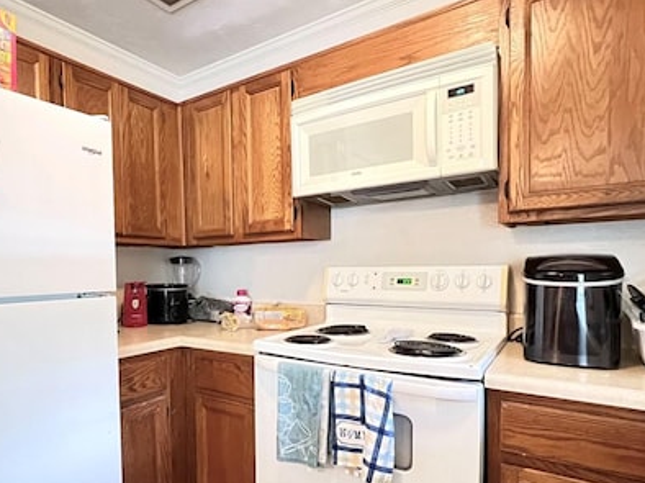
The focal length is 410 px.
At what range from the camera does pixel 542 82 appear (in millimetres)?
1511

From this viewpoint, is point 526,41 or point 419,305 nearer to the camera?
point 526,41

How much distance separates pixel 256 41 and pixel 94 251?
1525 mm

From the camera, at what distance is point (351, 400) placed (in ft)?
4.19

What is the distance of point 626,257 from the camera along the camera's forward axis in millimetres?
1626

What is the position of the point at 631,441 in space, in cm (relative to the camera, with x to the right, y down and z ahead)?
(73, 49, 107)

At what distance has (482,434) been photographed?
1188 millimetres

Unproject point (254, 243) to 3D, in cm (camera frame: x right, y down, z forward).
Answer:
(-39, 2, 225)

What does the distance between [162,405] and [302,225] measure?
1028 mm

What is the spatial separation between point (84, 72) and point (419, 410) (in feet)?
6.41

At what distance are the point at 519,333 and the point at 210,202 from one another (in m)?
1.56

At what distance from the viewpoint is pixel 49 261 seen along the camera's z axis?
1071 millimetres

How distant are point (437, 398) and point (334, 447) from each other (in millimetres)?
370

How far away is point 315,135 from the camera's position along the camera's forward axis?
1863 millimetres

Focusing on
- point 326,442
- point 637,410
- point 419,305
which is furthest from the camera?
point 419,305

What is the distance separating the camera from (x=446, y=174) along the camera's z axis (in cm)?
159

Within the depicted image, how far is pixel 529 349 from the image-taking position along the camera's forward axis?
53.3 inches

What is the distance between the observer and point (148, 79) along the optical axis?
238cm

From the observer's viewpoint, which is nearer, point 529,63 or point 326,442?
point 326,442

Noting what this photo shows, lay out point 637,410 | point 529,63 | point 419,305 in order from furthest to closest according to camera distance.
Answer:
point 419,305
point 529,63
point 637,410

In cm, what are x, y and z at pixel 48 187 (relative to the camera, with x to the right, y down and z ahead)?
(-78, -15, 108)

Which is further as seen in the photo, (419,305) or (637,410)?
(419,305)

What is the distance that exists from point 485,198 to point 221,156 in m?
1.27
